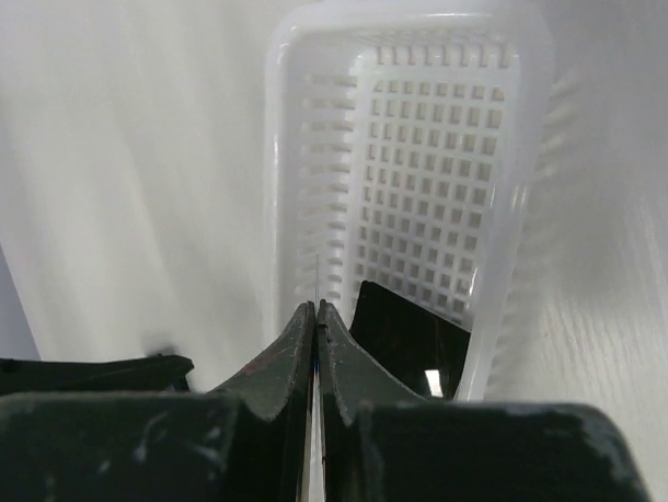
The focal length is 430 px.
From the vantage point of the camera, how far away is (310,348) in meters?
0.101

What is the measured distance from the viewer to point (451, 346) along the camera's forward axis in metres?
0.178

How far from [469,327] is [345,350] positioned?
0.095 meters

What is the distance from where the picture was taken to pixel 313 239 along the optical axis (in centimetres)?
22.3

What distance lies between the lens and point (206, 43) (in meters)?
0.251

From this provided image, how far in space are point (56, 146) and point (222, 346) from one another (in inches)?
11.95

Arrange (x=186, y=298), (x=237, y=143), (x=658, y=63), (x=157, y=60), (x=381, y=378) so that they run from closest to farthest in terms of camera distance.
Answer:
(x=381, y=378) < (x=658, y=63) < (x=237, y=143) < (x=157, y=60) < (x=186, y=298)

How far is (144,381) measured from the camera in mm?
227

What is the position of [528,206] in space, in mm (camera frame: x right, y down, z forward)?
(71, -16, 156)

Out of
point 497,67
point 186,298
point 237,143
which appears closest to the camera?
point 497,67

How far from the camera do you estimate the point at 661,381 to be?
0.474ft

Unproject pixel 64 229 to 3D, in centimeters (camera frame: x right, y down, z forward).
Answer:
(-31.6, -2.5, 49.4)

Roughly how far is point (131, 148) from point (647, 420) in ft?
1.187

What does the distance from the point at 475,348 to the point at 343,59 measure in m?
0.134

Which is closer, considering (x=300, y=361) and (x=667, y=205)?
(x=300, y=361)

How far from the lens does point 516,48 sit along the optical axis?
0.117 m

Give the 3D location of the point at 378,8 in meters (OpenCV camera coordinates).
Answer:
(0.014, -0.079, 0.139)

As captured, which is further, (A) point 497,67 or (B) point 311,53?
(B) point 311,53

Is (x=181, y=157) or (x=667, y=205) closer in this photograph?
(x=667, y=205)

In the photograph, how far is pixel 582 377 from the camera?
0.159m

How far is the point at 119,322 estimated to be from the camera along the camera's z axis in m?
0.453

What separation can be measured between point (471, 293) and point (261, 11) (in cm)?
17.3

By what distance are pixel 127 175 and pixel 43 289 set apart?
1.276ft
